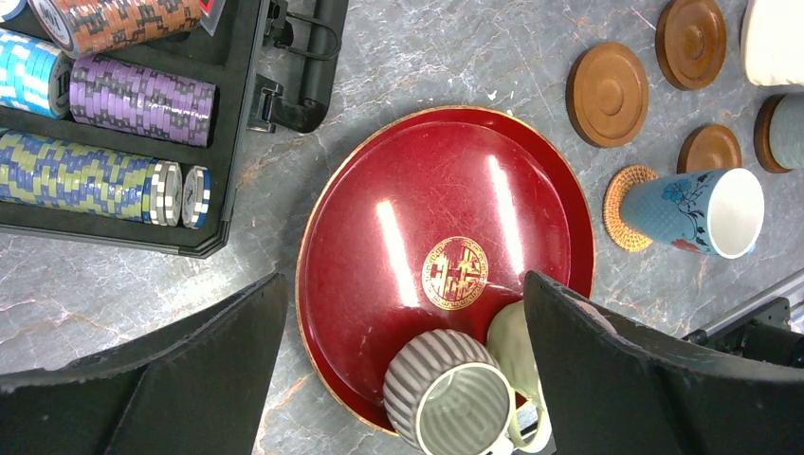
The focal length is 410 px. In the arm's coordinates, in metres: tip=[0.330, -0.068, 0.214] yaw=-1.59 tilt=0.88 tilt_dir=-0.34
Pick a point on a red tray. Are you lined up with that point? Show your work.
Red tray: at (450, 210)
Going straight down, the gripper lands at: (318, 238)
Offset right in the picture ≈ 0.123 m
Offset up in the picture ≈ 0.021 m
Picture right, in the arm's axes = (cos(yaw), sin(yaw)) = (cos(-1.59), sin(-1.59)) = (-0.019, -1.000)
Picture up, in the arm's axes = (-sin(yaw), cos(yaw)) = (1.000, -0.019)
Move = offset right * picture right + offset up * picture up = 0.123 * (-0.019, -1.000) + 0.021 * (1.000, -0.019) = (0.019, -0.123) m
New position = tip + move = (0.330, -0.068) + (0.019, -0.123) = (0.349, -0.191) m
Distance to move = sqrt(0.019^2 + (-0.123)^2) = 0.124 m
Lined up (within 0.02 m)? 0.124 >= 0.02, so no
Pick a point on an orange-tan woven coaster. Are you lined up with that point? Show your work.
Orange-tan woven coaster: at (637, 174)
Going straight down, the gripper lands at: (318, 238)
Offset right in the picture ≈ 0.362 m
Offset up in the picture ≈ 0.060 m
Picture right, in the arm's axes = (cos(yaw), sin(yaw)) = (cos(-1.59), sin(-1.59)) = (-0.019, -1.000)
Picture up, in the arm's axes = (-sin(yaw), cos(yaw)) = (1.000, -0.019)
Move = offset right * picture right + offset up * picture up = 0.362 * (-0.019, -1.000) + 0.060 * (1.000, -0.019) = (0.053, -0.363) m
New position = tip + move = (0.330, -0.068) + (0.053, -0.363) = (0.383, -0.431) m
Distance to move = sqrt(0.053^2 + (-0.363)^2) = 0.367 m
Lined up (within 0.02 m)? 0.367 >= 0.02, so no
